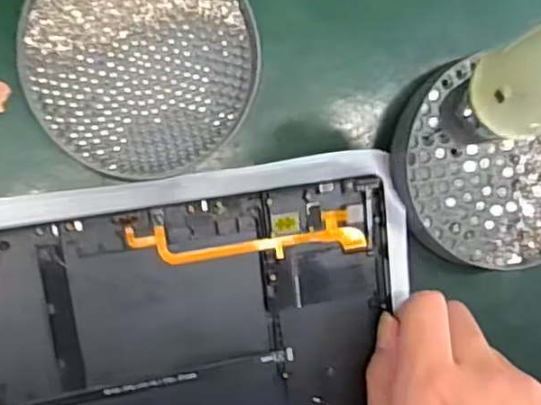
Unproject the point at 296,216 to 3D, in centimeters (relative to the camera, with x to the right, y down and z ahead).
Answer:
(1.2, 0.8, 32.7)

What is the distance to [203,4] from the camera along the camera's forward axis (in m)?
0.320

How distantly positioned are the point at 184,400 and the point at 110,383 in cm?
4.0

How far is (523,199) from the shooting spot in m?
0.364

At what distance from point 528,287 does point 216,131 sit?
206 millimetres

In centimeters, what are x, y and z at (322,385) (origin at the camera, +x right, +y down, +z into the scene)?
(2.8, 10.1, 33.5)

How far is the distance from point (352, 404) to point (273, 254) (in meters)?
0.096

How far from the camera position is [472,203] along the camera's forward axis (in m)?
0.358

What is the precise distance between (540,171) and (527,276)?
62mm

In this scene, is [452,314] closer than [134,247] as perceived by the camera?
No

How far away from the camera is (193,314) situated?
31.1 cm

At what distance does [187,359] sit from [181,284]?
40mm

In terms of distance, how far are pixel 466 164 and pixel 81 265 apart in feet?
0.691

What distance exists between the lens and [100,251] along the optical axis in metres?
0.296

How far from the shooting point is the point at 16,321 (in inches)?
11.08

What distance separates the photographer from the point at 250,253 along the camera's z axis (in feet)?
1.048

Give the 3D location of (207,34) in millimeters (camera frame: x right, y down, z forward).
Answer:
(-33, -82, 322)

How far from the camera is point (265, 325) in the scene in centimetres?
32.4

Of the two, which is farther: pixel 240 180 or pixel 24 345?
pixel 240 180

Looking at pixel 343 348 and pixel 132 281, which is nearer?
pixel 132 281

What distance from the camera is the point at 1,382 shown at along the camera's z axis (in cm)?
28.0
